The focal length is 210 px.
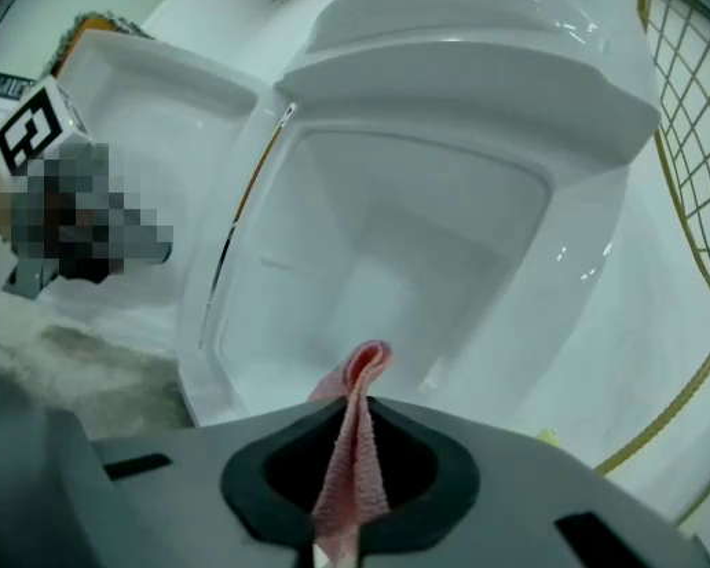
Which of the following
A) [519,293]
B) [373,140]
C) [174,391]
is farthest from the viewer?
[174,391]

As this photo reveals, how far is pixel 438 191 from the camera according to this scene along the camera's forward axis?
19.9 centimetres

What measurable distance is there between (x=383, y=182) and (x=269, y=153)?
0.138 metres

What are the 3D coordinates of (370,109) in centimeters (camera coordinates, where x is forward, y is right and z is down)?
(13.7, 1.2, -13.7)

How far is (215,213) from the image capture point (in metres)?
0.197

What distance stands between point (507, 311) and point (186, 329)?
328 millimetres

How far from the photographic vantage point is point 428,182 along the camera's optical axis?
195 mm

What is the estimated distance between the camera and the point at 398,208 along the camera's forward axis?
0.923 feet

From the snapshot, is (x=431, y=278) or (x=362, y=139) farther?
(x=431, y=278)

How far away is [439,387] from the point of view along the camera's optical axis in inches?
3.78

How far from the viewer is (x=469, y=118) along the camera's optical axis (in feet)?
0.317

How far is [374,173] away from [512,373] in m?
0.241

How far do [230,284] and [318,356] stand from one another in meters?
0.182

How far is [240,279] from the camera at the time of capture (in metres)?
0.229

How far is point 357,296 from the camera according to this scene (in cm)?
32.0

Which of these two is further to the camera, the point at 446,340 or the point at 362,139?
the point at 446,340

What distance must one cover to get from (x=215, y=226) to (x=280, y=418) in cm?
21.3

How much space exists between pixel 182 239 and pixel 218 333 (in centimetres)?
12.6

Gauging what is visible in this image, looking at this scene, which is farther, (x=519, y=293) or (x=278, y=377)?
(x=278, y=377)

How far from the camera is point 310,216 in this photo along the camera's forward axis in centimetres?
25.4

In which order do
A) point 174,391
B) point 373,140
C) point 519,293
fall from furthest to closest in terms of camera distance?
point 174,391, point 373,140, point 519,293

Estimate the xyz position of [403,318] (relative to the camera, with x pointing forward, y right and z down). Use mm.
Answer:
(274, 66, 46)

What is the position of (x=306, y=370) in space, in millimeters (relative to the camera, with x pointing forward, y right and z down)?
(299, -76, 133)
